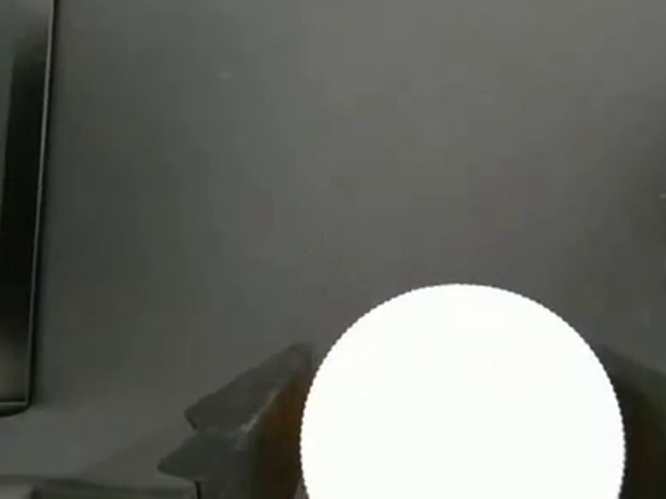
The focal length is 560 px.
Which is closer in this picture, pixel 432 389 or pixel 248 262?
pixel 432 389

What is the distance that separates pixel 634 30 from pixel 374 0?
0.074 m

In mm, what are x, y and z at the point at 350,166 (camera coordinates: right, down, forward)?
(5, -23, 153)

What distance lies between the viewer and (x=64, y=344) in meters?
0.153

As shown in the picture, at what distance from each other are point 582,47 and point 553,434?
122mm

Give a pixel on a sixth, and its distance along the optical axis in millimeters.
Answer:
(462,429), 73 millimeters

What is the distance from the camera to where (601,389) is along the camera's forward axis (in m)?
0.071

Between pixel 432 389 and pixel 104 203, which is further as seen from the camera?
pixel 104 203

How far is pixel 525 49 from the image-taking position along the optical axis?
0.505ft

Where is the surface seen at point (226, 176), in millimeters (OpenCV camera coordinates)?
(-29, -20, 156)

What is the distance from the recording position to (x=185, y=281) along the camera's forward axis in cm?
15.3

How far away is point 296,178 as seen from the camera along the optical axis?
6.08 inches

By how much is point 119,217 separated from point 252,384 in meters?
0.090

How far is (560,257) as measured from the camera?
0.469ft

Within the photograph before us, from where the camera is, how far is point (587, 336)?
0.139 m

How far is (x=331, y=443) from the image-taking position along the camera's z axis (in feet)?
0.244

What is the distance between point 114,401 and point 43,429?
19mm

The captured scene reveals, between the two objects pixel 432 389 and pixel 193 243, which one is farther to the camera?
pixel 193 243
